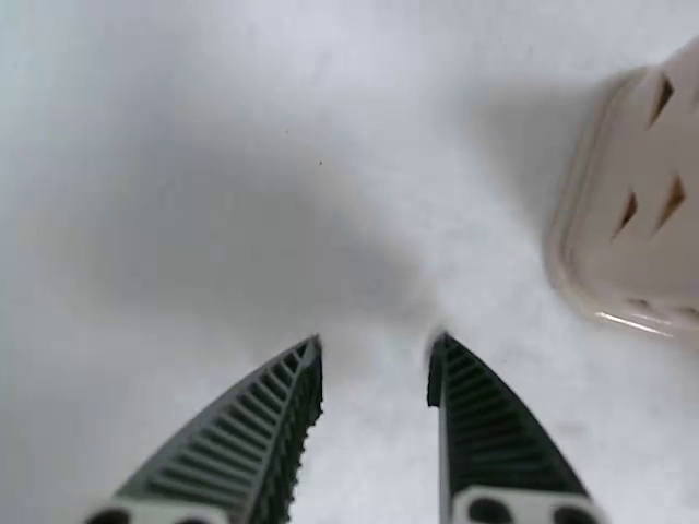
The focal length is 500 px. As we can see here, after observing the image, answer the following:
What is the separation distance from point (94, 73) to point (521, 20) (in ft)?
0.405

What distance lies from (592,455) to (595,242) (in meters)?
0.070

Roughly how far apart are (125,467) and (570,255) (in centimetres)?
14.7

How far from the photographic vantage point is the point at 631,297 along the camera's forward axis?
0.107 m

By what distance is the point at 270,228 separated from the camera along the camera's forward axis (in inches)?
5.80

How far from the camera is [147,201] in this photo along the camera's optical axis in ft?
0.484

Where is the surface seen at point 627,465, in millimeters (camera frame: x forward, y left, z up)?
(151, -88, -64)

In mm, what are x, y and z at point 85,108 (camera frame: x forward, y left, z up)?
(146, 74, 43)

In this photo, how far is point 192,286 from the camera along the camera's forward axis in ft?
0.490

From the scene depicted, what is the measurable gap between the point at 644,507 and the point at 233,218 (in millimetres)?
153

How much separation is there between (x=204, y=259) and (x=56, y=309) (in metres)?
0.048

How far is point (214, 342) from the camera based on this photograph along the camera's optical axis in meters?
0.151

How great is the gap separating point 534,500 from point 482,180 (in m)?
0.092

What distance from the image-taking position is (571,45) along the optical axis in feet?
0.466

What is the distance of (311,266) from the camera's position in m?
0.148

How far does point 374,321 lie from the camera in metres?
0.149

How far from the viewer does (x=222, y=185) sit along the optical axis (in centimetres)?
14.7

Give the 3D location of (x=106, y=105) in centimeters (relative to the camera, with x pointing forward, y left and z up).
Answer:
(14.5, 6.8, 4.4)
